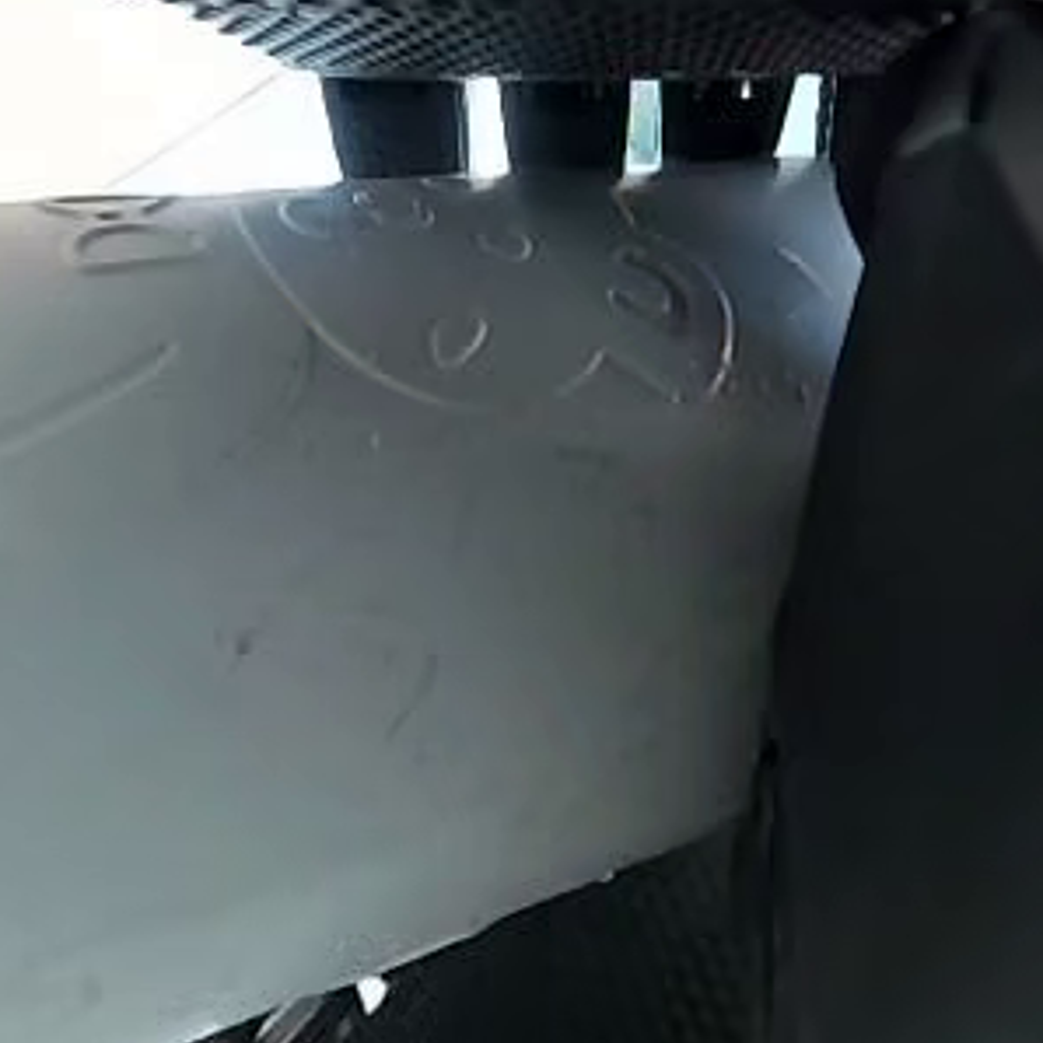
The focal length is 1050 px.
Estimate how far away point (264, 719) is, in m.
0.069
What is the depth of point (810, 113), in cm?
10.4
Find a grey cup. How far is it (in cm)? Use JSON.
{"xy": [204, 600], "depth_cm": 6.9}
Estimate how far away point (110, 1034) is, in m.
0.071
